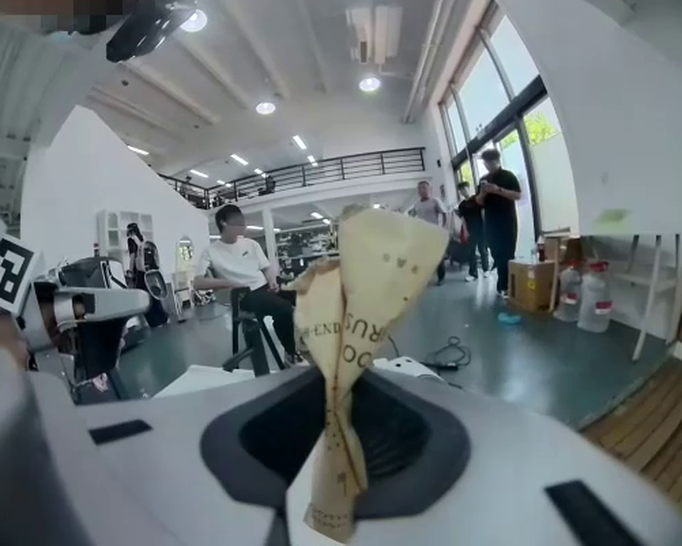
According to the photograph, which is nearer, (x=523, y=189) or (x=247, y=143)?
(x=523, y=189)

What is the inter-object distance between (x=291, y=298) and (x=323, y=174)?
6062 millimetres

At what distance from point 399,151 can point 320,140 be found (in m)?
2.704

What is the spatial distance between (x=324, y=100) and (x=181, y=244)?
6.219m

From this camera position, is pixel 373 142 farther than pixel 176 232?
Yes

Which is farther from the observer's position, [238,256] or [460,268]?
[460,268]

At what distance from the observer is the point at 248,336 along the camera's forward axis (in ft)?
1.488

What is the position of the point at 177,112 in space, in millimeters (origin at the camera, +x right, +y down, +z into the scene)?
(-5588, -5354, 4688)

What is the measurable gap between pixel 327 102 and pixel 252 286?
23.460 feet

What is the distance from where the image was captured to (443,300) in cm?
245.2

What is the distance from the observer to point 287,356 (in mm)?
1403

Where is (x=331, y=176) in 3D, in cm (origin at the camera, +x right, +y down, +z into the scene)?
(-32.5, -319.8, 634.6)

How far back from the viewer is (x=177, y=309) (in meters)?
3.271

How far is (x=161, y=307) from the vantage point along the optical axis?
263.2 centimetres

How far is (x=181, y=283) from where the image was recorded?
363.4 cm

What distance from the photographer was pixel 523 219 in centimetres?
263.2

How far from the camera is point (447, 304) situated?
2.265m
